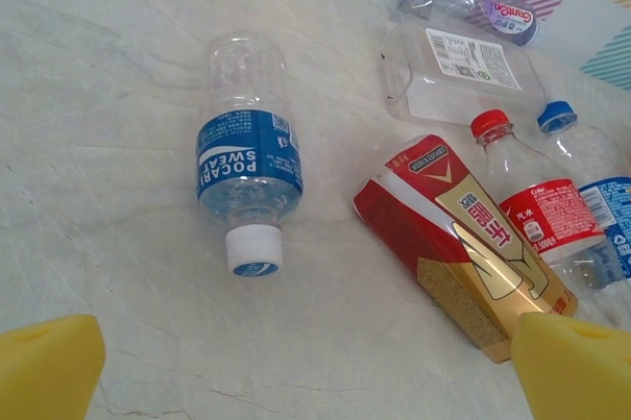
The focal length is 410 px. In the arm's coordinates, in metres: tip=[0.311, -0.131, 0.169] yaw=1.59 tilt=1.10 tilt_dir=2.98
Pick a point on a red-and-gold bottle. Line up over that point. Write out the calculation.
Red-and-gold bottle: at (465, 243)
Going straight down, the gripper lands at: (210, 409)
Gap right in the picture ≈ 0.128 m
Gap up in the picture ≈ 0.083 m
Picture right, in the arm's axes = (cos(yaw), sin(yaw)) = (cos(1.59), sin(1.59)) = (-0.019, 1.000)
Picture up, in the arm's axes = (-sin(yaw), cos(yaw)) = (-1.000, -0.019)
Move = gap right × picture right + gap up × picture up = 0.128 × (-0.019, 1.000) + 0.083 × (-1.000, -0.019) = (-0.085, 0.126) m
Target = tip + move = (0.311, -0.131) + (-0.085, 0.126) = (0.226, -0.005) m
Distance to move = √((-0.085)² + 0.126²) = 0.152 m
Lined up already (within 0.02 m)? 0.152 ≥ 0.02, so no
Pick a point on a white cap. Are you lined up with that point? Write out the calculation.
White cap: at (253, 249)
Going straight down, the gripper lands at: (210, 409)
Gap right in the picture ≈ 0.007 m
Gap up in the picture ≈ 0.071 m
Picture right, in the arm's axes = (cos(yaw), sin(yaw)) = (cos(1.59), sin(1.59)) = (-0.019, 1.000)
Picture up, in the arm's axes = (-sin(yaw), cos(yaw)) = (-1.000, -0.019)
Move = gap right × picture right + gap up × picture up = 0.007 × (-0.019, 1.000) + 0.071 × (-1.000, -0.019) = (-0.071, 0.006) m
Target = tip + move = (0.311, -0.131) + (-0.071, 0.006) = (0.240, -0.125) m
Distance to move = √((-0.071)² + 0.006²) = 0.071 m
Lined up (within 0.02 m)? 0.071 ≥ 0.02, so no
